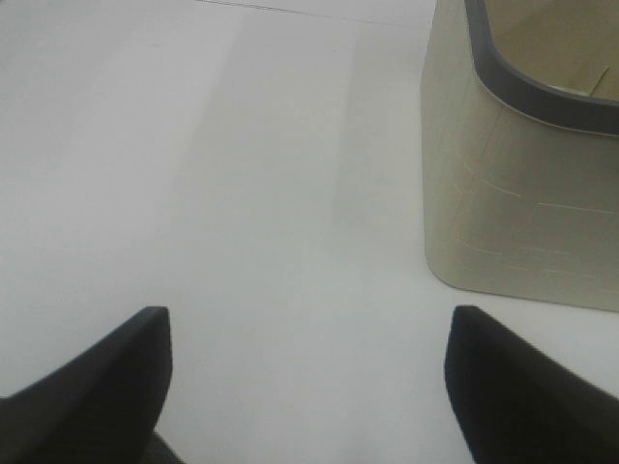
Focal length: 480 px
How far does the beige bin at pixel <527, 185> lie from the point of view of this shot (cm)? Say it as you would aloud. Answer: thirty centimetres
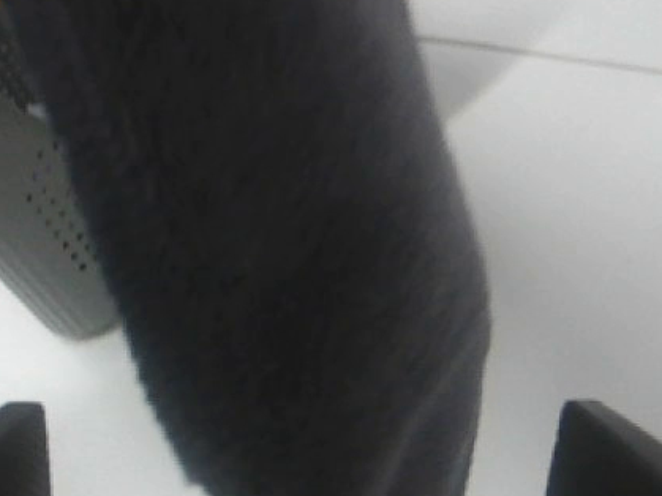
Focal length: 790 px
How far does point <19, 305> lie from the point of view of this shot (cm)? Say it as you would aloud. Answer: sixty-three centimetres
